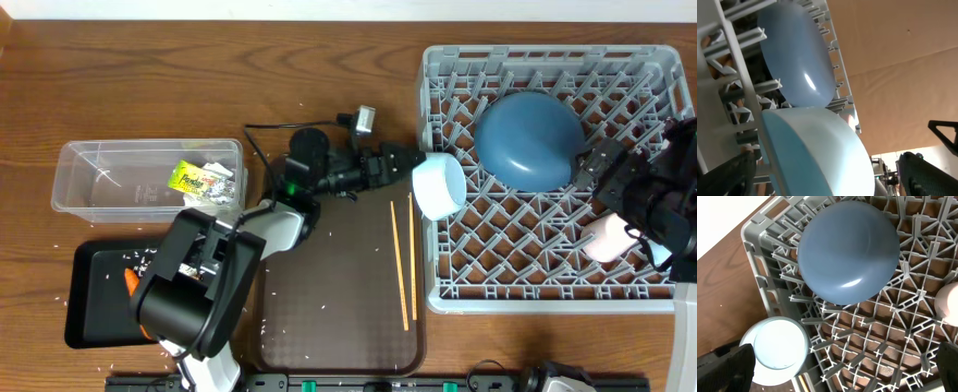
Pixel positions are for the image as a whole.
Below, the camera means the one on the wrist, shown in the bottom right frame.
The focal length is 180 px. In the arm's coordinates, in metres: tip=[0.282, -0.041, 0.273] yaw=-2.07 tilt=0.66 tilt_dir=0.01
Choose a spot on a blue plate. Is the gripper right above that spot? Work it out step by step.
Blue plate: at (849, 250)
Spot straight below the gripper: (896, 328)
Error right in the image ≈ -0.062 m
Error up in the image ≈ 0.130 m
Image right, in the arm's axes = (cos(yaw), sin(yaw)) = (cos(-2.07), sin(-2.07)) = (-0.479, -0.878)
Image up, in the arm's axes = (-sin(yaw), cos(yaw)) = (0.878, -0.479)
Move = error right * image right + error up * image up = -0.062 * (-0.479, -0.878) + 0.130 * (0.878, -0.479) = (0.144, -0.008) m
New position = tip + move = (0.282, -0.041) + (0.144, -0.008) = (0.426, -0.049) m
Length of the move = sqrt(0.144^2 + (-0.008)^2) = 0.144 m
Lined up (within 0.02 m)? 0.144 >= 0.02, so no
